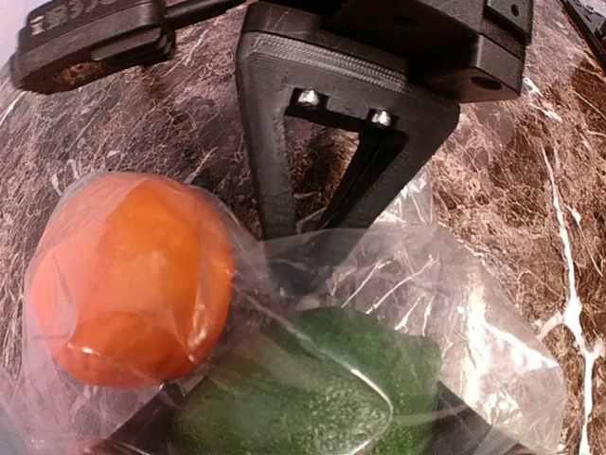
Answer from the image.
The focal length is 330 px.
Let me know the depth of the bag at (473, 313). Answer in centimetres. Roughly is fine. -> Somewhere near 12 cm.
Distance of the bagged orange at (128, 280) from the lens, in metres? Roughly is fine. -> About 0.08 m.
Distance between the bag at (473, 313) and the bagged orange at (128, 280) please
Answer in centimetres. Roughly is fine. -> Looks like 13 cm.
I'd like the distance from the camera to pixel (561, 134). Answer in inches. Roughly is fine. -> I'd say 6 in.
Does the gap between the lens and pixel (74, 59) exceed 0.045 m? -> Yes
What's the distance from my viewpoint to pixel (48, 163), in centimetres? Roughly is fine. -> Maybe 18 cm.
